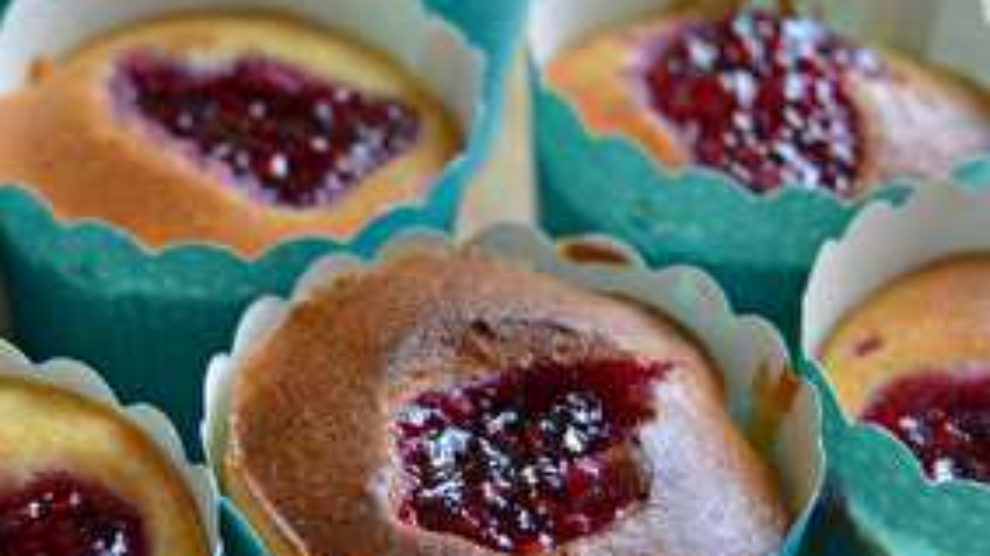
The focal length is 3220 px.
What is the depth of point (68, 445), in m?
0.365
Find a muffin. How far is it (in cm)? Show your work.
Position in the image: (498, 449)
Edges: (232, 393), (785, 519)
Size in the image = √((785 − 232)² + (519 − 393)²) = 567 px
Physical size ≈ 6.3 cm
Depth = focal length × physical size / size in the image = 3220 × 6.3 / 567 = 35.8 cm
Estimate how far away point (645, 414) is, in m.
0.364
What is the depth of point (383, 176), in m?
0.404
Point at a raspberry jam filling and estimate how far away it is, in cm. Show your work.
Position in the image: (267, 124)
Edges: (113, 85), (400, 155)
Size in the image = √((400 − 113)² + (155 − 85)²) = 295 px
Physical size ≈ 3.7 cm
Depth = focal length × physical size / size in the image = 3220 × 3.7 / 295 = 40.4 cm
